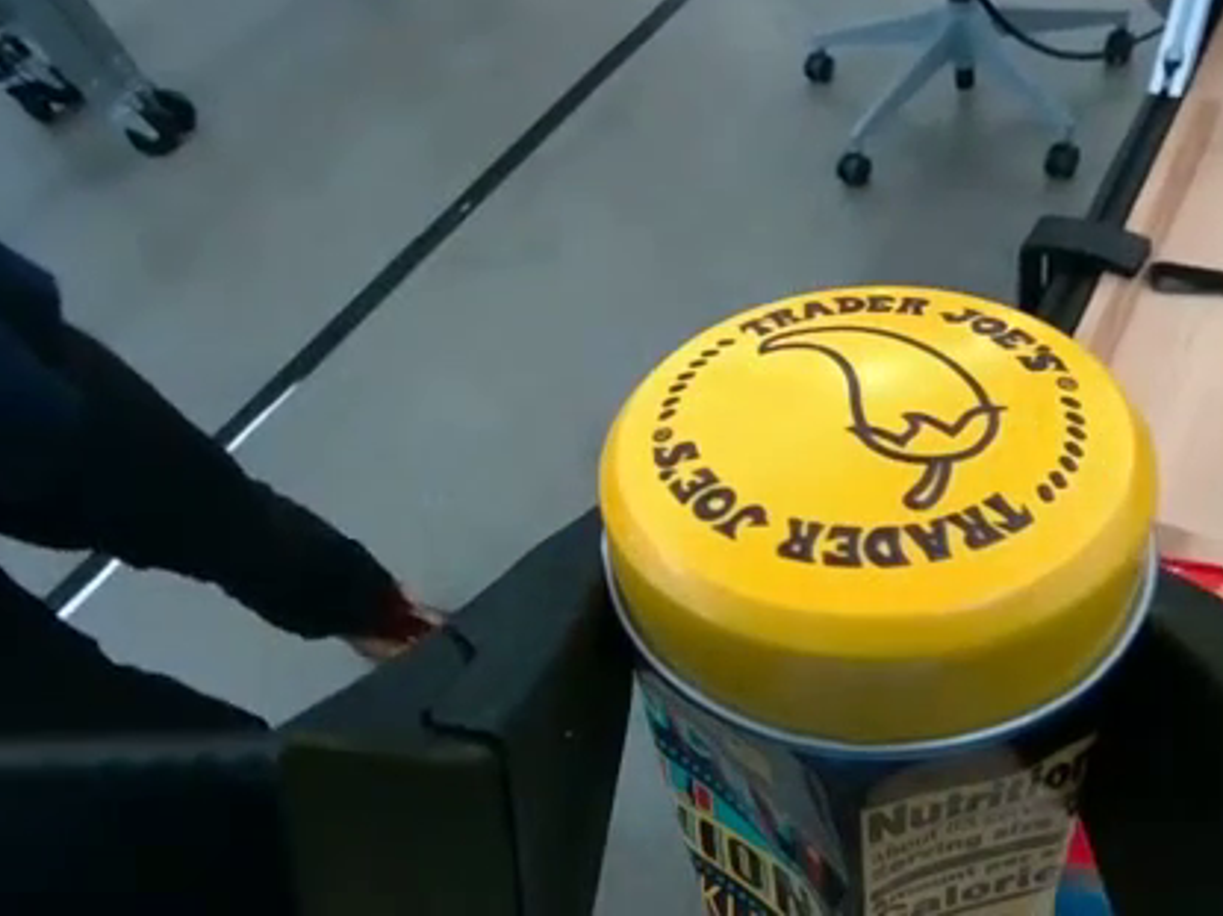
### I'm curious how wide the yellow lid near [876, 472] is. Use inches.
Roughly 1.7 in

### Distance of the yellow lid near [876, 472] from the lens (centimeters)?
Roughly 7.5 cm

